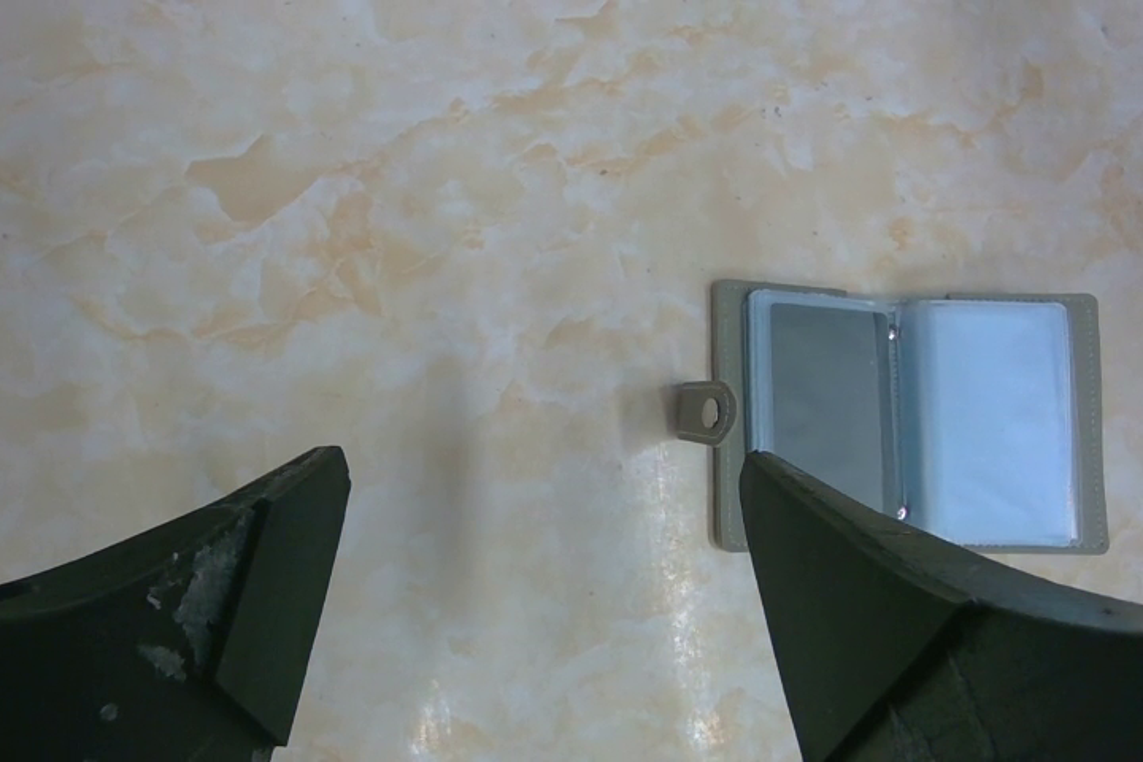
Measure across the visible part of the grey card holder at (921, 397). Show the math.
Real size ≈ 14.9 cm
Edges: (727, 415), (1099, 419)
Apparent size = √((1099 − 727)² + (419 − 415)²) = 372 px
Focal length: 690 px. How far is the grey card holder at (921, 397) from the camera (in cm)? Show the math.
Depth = focal length × real size / apparent size = 690 × 14.9 / 372 = 27.6 cm
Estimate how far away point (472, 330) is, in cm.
24.8
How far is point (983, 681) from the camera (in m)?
0.067
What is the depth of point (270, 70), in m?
0.245
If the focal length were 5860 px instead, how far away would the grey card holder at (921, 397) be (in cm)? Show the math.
Depth = focal length × real size / apparent size = 5860 × 14.9 / 372 = 234.7 cm
